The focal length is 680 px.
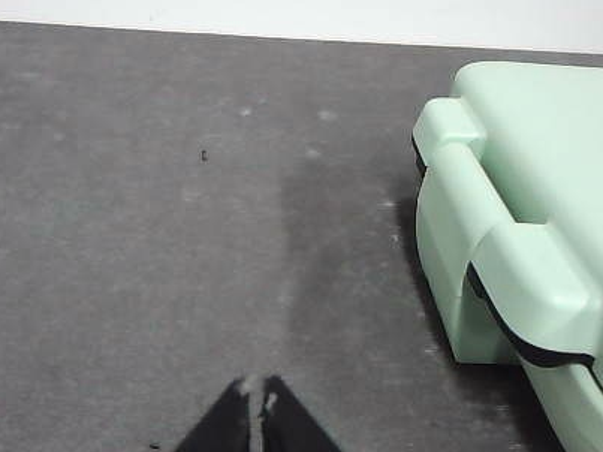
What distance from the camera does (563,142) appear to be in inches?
11.92

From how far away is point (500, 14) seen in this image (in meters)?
0.714

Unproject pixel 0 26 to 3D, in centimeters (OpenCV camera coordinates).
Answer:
(-30.1, -20.0, 66.8)

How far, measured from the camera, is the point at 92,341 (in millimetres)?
298

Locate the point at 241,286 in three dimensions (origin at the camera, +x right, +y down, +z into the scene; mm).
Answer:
(-30, 31, 342)

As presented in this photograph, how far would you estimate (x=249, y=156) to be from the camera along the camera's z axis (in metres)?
0.467

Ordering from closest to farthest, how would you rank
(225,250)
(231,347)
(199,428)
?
(199,428)
(231,347)
(225,250)

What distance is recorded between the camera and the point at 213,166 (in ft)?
1.474

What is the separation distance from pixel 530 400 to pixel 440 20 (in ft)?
1.664

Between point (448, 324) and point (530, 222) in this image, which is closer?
point (530, 222)

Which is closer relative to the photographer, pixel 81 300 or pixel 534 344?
pixel 534 344

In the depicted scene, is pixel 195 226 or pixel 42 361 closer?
pixel 42 361

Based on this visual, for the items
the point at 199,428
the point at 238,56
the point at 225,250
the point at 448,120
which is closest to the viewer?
the point at 199,428

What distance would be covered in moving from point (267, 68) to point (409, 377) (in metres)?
0.394

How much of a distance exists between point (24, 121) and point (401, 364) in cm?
33.3

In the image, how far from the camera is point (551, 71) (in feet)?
1.256

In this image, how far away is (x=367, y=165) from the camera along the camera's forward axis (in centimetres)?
47.0

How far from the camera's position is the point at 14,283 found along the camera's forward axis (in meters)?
0.327

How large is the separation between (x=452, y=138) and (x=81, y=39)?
1.481 ft

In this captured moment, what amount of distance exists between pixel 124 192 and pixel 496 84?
22.0 cm

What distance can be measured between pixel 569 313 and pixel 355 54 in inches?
19.13

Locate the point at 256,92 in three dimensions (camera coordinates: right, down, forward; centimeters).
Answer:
(-3.8, -11.2, 56.9)

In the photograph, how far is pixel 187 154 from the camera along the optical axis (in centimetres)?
46.1
